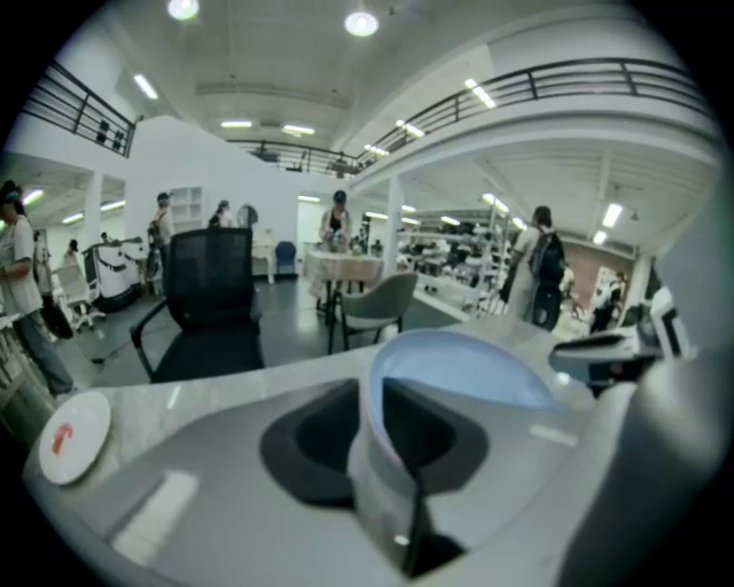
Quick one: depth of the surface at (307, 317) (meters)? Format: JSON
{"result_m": 2.01}
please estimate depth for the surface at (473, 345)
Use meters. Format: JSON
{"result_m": 0.25}
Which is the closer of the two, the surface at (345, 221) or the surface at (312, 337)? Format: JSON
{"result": "surface at (312, 337)"}
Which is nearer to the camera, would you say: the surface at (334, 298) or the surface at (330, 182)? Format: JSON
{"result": "surface at (334, 298)"}
